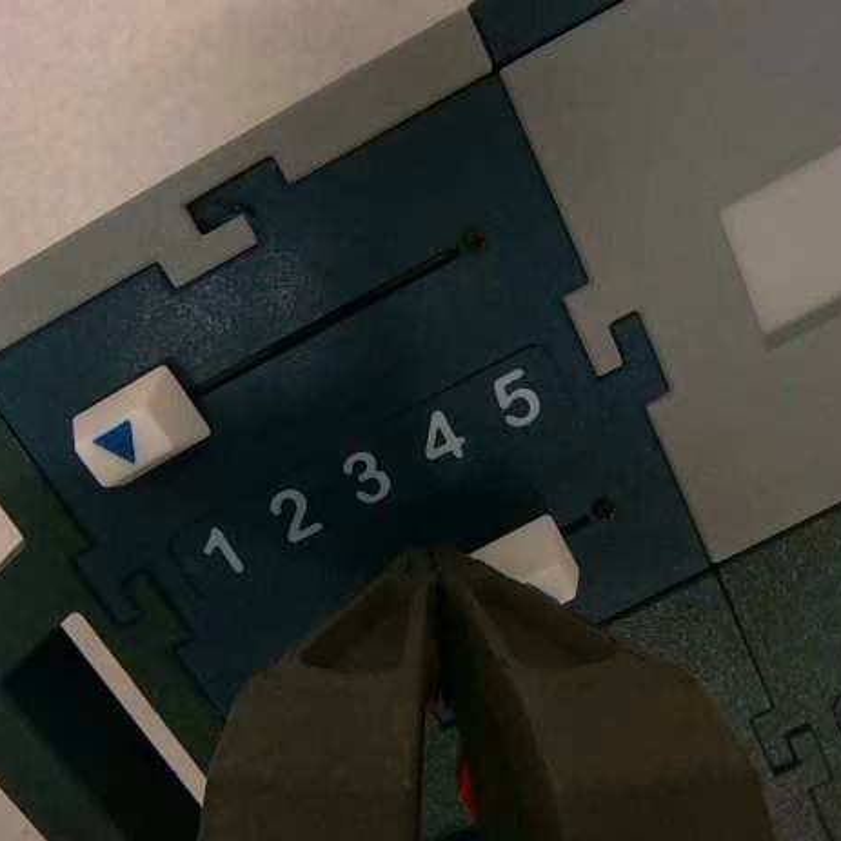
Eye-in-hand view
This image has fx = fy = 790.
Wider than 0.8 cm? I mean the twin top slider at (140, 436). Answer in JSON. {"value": true}
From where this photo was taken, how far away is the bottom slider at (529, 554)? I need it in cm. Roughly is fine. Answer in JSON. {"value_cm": 14}
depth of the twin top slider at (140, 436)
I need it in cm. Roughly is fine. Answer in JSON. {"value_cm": 12}
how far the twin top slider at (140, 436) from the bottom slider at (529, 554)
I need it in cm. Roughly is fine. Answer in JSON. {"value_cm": 7}
